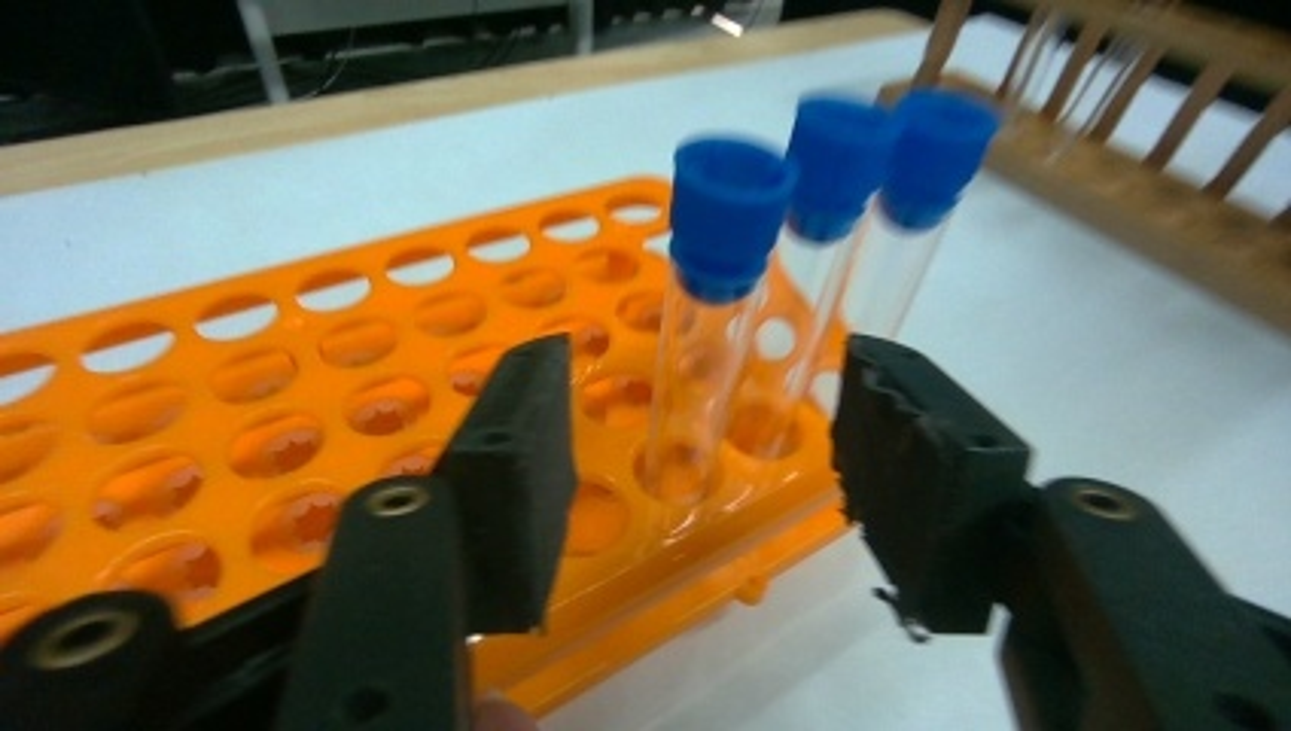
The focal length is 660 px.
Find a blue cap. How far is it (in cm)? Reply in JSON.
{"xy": [732, 181], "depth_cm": 8.9}
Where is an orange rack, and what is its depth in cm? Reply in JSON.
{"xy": [211, 403], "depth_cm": 13.9}
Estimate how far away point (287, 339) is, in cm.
15.4
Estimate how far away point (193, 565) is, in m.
0.116
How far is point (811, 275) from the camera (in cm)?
11.4
